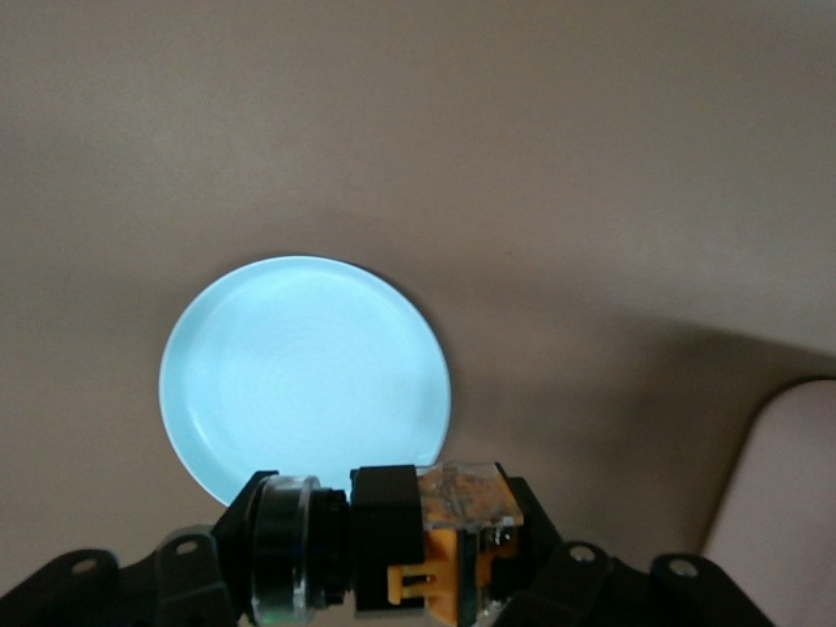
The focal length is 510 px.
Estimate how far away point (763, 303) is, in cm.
33.8
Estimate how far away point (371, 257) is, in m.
0.33
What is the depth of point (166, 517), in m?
0.36
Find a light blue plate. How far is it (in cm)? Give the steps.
Pixel: (303, 369)
Edge pixels: (160, 390), (443, 360)
Size in the image = sqrt((443 - 160)**2 + (390 - 360)**2) = 285 px
Real size ~ 18.3 cm
Distance = focal length * real size / size in the image = 510 * 18.3 / 285 = 32.7 cm
